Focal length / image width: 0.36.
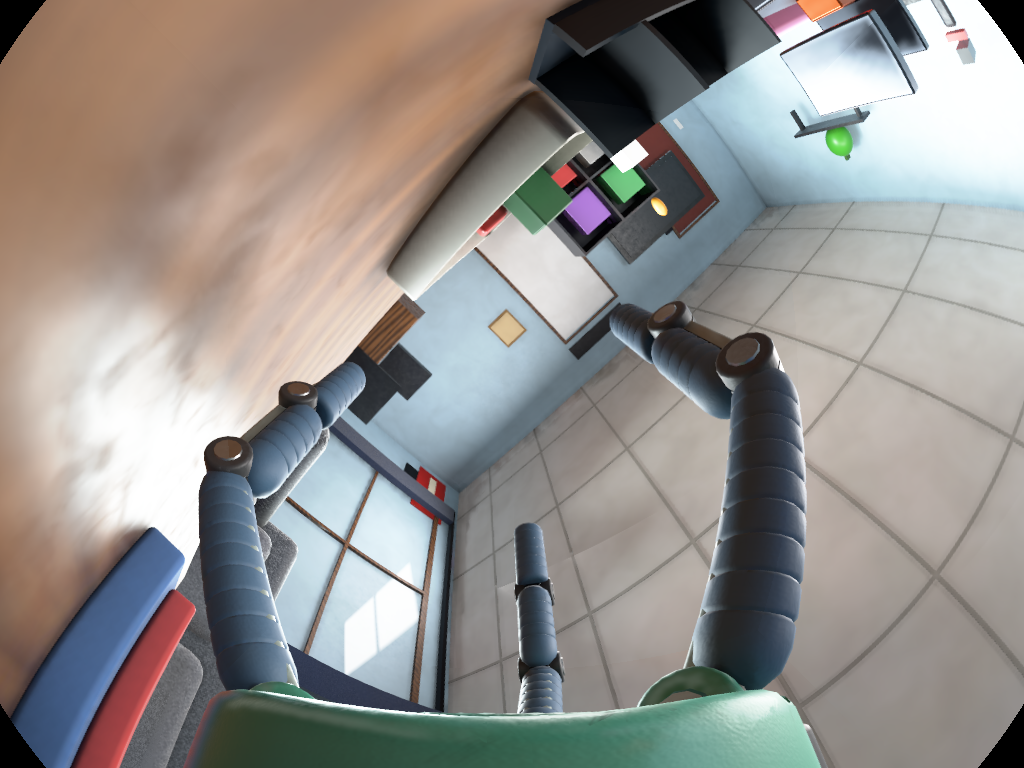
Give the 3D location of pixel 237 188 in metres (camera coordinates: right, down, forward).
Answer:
(-0.058, -0.041, 0.053)

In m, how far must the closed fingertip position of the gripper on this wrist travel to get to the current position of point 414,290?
0.145

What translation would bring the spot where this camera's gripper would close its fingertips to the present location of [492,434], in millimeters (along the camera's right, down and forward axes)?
(-243, 626, 4437)

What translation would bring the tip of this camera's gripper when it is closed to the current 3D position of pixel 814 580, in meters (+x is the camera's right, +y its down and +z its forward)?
(1.418, 0.900, 0.937)

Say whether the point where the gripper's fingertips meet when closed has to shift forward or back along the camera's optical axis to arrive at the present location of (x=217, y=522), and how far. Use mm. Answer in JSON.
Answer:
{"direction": "back", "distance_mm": 108}

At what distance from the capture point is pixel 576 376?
443.9 centimetres

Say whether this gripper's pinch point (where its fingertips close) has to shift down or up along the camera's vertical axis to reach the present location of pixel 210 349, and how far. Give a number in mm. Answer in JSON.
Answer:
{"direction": "up", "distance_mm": 29}

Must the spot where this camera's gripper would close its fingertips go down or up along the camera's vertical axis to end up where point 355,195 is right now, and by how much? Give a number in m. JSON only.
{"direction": "up", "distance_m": 0.085}

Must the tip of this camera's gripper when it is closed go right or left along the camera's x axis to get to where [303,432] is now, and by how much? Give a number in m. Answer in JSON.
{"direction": "left", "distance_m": 0.061}

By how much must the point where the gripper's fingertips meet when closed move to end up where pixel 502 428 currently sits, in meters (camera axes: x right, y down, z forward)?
(-0.115, 0.546, 4.420)

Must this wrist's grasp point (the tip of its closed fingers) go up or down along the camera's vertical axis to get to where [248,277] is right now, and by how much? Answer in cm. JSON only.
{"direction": "up", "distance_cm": 5.0}

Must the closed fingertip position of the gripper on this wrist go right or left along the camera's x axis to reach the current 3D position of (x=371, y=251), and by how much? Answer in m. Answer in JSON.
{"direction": "left", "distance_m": 0.075}

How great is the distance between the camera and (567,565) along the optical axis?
2470 mm

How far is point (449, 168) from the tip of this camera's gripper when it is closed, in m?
0.136

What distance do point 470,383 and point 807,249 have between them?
4119 millimetres

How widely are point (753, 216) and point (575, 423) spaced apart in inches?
150.31

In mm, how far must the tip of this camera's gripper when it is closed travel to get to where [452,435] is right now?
4508

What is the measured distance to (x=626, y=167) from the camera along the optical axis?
2.288 metres

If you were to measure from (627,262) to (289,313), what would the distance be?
4323 millimetres

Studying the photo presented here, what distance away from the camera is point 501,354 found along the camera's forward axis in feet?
14.029
